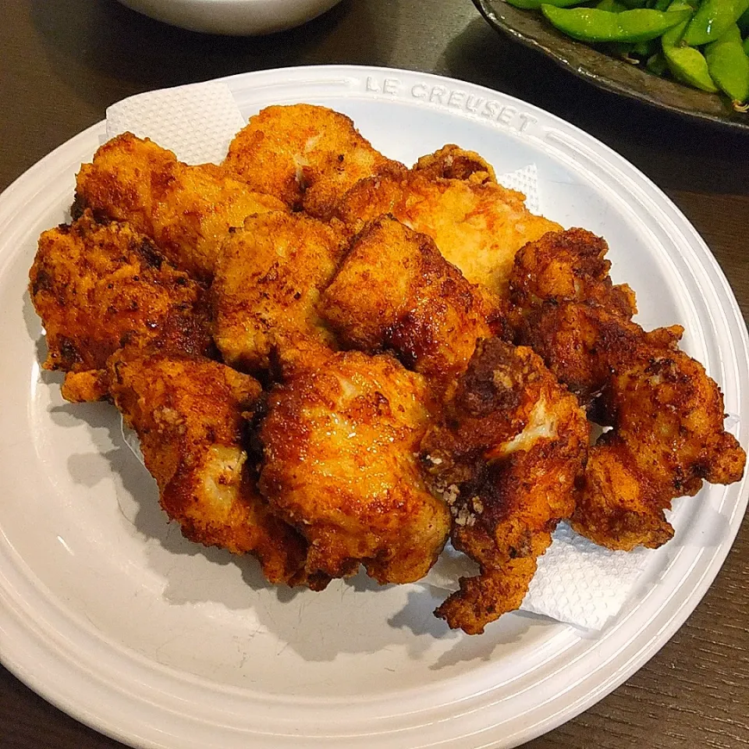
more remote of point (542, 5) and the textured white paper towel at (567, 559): point (542, 5)
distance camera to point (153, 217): 12.6in
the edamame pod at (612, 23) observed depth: 16.5in
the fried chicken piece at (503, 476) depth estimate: 10.6in
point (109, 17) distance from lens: 18.4in
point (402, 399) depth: 10.7in
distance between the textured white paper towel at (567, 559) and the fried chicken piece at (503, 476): 1.7in
